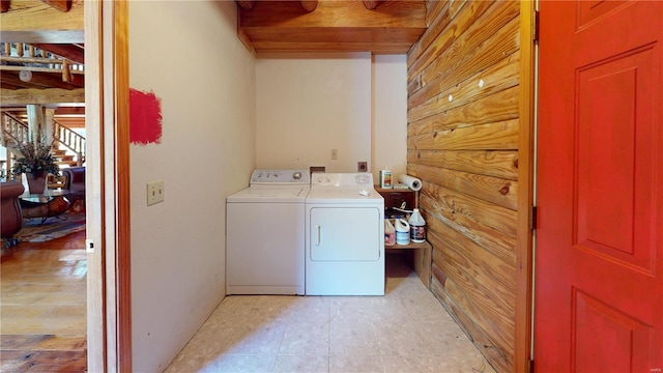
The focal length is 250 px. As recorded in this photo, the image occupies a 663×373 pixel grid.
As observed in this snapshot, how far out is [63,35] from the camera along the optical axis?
144cm

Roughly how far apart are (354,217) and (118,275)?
4.83ft

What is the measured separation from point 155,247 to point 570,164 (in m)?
1.83

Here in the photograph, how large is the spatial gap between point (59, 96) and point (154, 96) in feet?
18.5

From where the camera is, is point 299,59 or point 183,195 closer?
point 183,195

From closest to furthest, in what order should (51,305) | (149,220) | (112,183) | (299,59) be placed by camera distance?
(112,183), (149,220), (51,305), (299,59)

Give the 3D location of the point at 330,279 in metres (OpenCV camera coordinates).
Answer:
(0.00, 0.77, 2.10)

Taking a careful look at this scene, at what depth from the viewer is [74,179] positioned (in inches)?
194

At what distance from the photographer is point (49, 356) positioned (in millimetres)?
1429

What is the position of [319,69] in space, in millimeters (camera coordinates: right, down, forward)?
(-133, -1302, 2844)

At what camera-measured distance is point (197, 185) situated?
5.36 feet

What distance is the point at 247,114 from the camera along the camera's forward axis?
256 cm

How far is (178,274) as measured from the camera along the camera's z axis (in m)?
1.45

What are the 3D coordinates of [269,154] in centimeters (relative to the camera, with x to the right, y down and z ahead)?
(-70, -36, 290)

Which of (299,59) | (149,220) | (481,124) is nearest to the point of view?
(149,220)

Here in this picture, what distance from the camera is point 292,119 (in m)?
2.88

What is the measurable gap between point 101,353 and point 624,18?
2.19 m

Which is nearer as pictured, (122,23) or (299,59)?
(122,23)

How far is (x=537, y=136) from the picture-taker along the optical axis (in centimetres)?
109

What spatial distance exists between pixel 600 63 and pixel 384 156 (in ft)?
6.96

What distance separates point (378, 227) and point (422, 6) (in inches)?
76.9

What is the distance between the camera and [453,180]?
1.79 metres
